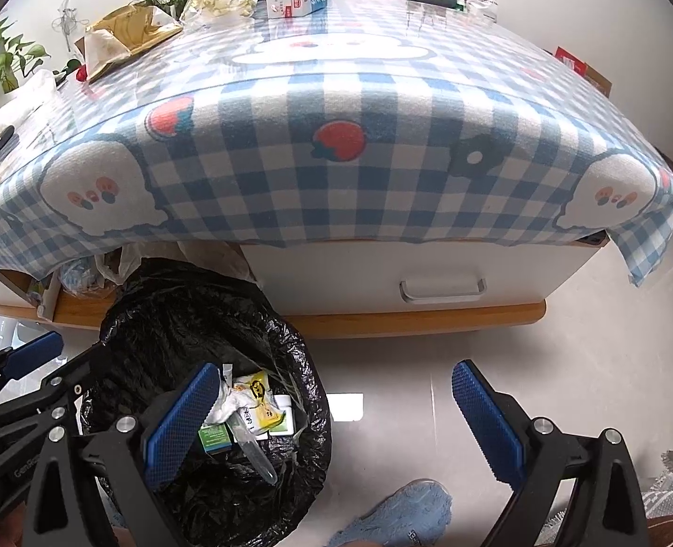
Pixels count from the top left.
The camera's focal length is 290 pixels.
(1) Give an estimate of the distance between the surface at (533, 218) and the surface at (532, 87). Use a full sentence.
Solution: The distance separating the surface at (533, 218) and the surface at (532, 87) is roughly 9.0 centimeters.
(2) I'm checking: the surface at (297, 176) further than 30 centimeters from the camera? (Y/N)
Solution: N.
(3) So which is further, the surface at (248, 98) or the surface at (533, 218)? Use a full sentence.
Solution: Measured from the camera, the farther of the surface at (248, 98) and the surface at (533, 218) is the surface at (533, 218).
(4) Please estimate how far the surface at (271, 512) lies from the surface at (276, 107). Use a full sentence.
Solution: The actual distance between the surface at (271, 512) and the surface at (276, 107) is close to 30.1 centimeters.
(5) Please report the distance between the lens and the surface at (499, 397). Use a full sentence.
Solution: The surface at (499, 397) sits 7.9 centimeters from the camera.
